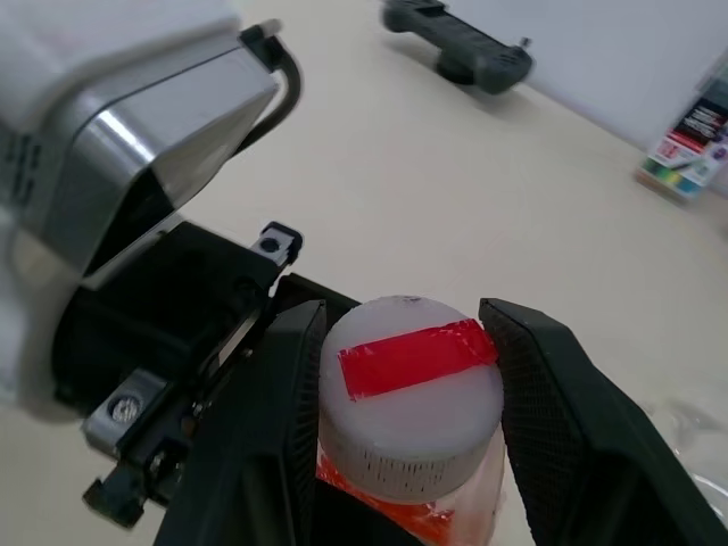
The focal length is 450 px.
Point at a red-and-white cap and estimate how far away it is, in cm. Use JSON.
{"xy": [412, 375], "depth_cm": 8.5}
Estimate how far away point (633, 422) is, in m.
0.06
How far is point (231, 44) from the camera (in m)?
0.09
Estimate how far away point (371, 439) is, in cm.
8.0
